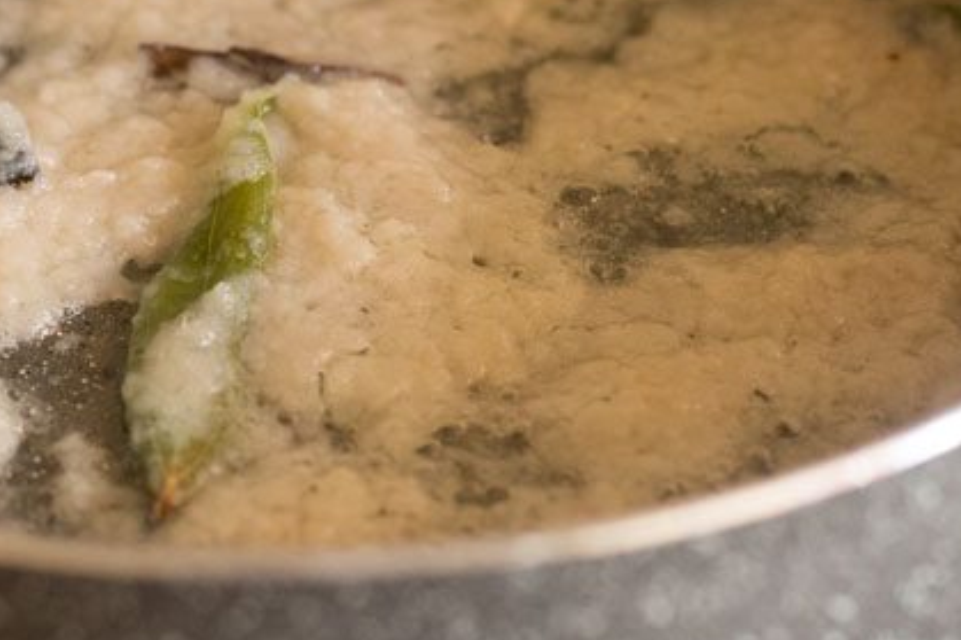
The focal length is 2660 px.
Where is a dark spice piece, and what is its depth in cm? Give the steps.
Position in the image: (253, 65)
Opposite edges: (141, 49), (402, 81)
Apparent size = sqrt((402 - 141)^2 + (81 - 49)^2) = 263 px
Real size ≈ 3.0 cm
Distance = focal length * real size / apparent size = 2660 * 3.0 / 263 = 30.3 cm
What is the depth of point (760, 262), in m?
0.284
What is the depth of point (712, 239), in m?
0.288
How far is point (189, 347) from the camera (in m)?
0.267
